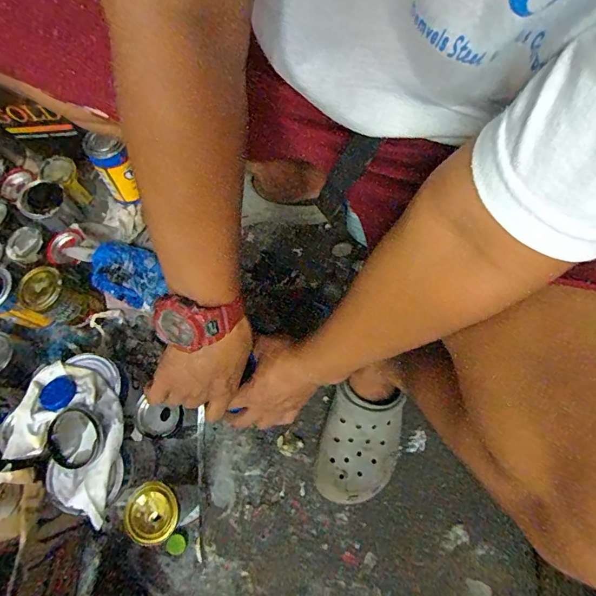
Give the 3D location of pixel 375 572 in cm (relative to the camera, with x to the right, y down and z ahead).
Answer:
(11.5, 40.6, 60.4)

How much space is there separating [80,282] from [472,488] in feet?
2.36

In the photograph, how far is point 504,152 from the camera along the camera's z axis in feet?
0.66

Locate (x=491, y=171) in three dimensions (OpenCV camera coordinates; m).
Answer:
(0.100, -0.065, 0.209)

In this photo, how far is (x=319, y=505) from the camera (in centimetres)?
62.8

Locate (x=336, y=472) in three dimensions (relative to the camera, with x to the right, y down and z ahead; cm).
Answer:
(5.6, 25.5, 59.4)

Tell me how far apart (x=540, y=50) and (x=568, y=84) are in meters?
0.04

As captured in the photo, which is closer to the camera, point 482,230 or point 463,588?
point 482,230

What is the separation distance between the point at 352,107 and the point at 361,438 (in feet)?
1.50

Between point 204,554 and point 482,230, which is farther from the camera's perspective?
point 204,554

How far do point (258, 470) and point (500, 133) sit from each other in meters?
0.60

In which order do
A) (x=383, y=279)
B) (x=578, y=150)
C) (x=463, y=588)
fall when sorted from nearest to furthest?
1. (x=578, y=150)
2. (x=383, y=279)
3. (x=463, y=588)

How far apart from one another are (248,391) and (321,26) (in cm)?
36.7

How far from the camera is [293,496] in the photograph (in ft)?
2.09

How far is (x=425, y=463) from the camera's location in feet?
2.08

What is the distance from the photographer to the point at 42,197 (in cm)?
71.8

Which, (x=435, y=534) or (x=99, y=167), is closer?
(x=435, y=534)

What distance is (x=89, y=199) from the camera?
2.740 feet

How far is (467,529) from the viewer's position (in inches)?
23.98

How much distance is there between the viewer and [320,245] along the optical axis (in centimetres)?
73.0

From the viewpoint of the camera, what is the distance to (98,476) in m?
0.52

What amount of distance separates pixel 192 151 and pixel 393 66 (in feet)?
0.50

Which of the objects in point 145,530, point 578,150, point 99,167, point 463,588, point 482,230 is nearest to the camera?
point 578,150
